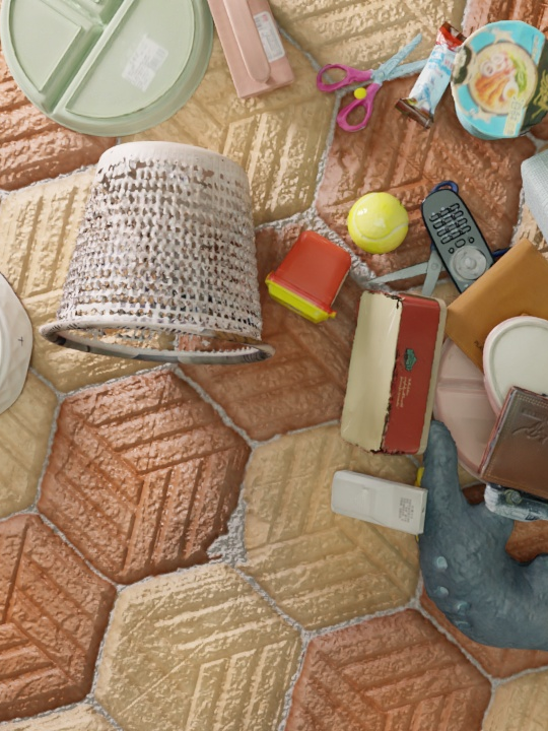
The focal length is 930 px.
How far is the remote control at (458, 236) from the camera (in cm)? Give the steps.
Edges: (432, 190), (478, 278)
Physical span parallel to the image plane ≈ 10.7 cm
Span in the image = √((478 − 432)² + (278 − 190)²) = 99 px
Distance from the camera = focal length × physical span ÷ span in the image = 930 × 10.7 ÷ 99 = 100.5 cm
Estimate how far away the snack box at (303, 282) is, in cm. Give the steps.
Edges: (334, 243), (293, 311)
Physical span parallel to the image plane ≈ 8.4 cm
Span in the image = √((334 − 293)² + (311 − 243)²) = 79 px
Distance from the camera = focal length × physical span ÷ span in the image = 930 × 8.4 ÷ 79 = 98.9 cm
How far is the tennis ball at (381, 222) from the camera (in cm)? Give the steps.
Edges: (346, 221), (409, 221)
Physical span parallel to the image plane ≈ 6.7 cm
Span in the image = 409 − 346 = 63 px
Distance from the camera = focal length × physical span ÷ span in the image = 930 × 6.7 ÷ 63 = 98.9 cm
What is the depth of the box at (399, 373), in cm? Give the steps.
Edges: (405, 294), (381, 453)
Physical span parallel to the image plane ≈ 17.0 cm
Span in the image = √((405 − 381)² + (453 − 294)²) = 161 px
Distance from the camera = focal length × physical span ÷ span in the image = 930 × 17.0 ÷ 161 = 98.2 cm
